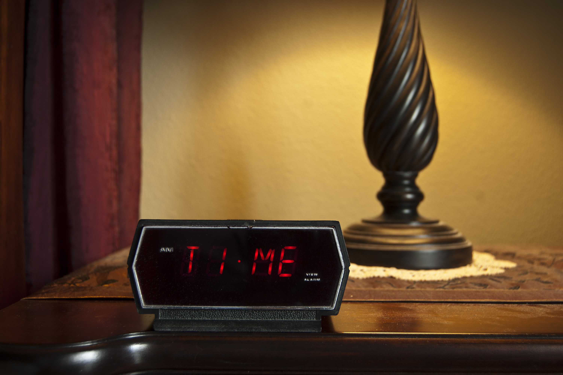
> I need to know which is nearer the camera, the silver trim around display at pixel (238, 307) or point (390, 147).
the silver trim around display at pixel (238, 307)
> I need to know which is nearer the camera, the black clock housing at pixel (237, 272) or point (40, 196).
the black clock housing at pixel (237, 272)
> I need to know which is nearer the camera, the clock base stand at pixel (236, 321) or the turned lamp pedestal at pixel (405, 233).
the clock base stand
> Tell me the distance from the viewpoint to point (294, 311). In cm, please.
38.8 centimetres
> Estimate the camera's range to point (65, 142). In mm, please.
698 millimetres
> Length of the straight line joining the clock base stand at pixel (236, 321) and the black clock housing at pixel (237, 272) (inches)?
1.6 inches
